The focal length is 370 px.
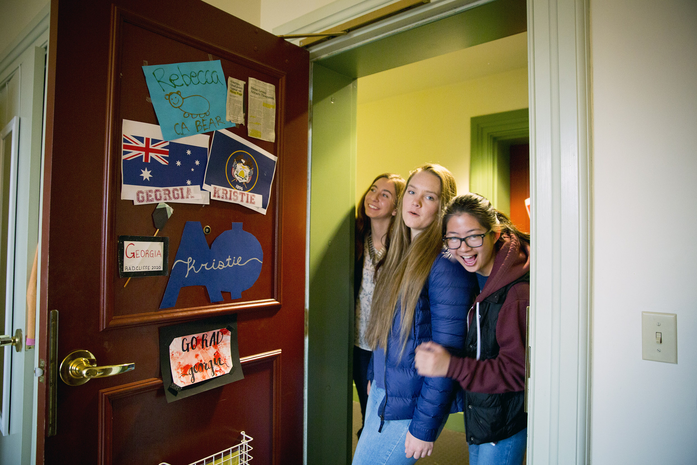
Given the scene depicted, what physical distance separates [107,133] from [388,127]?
280cm

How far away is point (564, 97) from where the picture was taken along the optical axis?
856 millimetres

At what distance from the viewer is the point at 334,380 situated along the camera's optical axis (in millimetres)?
1608

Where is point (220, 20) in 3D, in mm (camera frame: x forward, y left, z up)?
(1169, 406, 673)

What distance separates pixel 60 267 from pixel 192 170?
0.42m

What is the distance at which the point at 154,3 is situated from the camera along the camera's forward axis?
1.03 m

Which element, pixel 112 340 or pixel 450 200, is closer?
pixel 112 340

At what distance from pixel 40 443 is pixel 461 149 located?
292cm

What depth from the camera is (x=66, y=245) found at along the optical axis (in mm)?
872

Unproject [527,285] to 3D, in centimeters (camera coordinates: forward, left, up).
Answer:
(113, -55, -16)

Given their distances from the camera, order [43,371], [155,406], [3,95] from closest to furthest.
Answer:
1. [43,371]
2. [155,406]
3. [3,95]

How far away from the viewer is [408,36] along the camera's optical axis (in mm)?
1267

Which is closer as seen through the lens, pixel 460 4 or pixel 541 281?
pixel 541 281

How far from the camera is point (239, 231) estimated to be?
122 cm

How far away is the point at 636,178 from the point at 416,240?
783 millimetres

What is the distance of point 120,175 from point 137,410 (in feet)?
2.10

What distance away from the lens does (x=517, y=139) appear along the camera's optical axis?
10.1 ft

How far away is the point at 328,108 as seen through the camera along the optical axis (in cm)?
158

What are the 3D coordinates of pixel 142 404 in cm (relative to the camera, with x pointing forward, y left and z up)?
(102, 57, -48)

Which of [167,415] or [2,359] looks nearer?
[167,415]

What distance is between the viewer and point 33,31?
1.27 m

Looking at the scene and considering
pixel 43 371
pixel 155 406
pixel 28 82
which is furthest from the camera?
pixel 28 82

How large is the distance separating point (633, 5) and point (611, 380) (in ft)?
2.72
